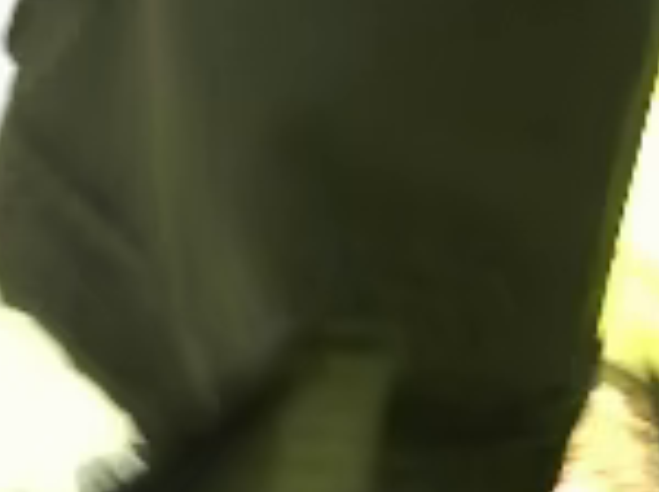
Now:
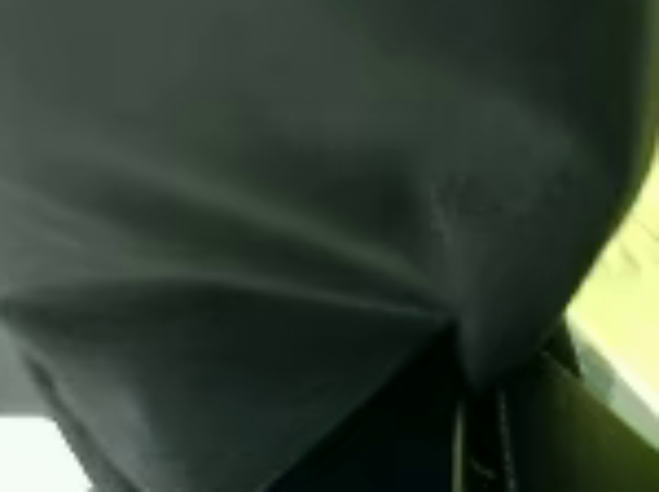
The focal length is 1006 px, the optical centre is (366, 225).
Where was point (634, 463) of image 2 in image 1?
on the gripper
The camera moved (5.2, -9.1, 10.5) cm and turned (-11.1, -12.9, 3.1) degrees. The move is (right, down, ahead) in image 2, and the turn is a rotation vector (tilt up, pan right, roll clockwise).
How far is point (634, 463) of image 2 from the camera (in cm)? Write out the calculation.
Match in image 1: it moves with the camera, so can't triangulate
Depth ≈ 11.7 cm
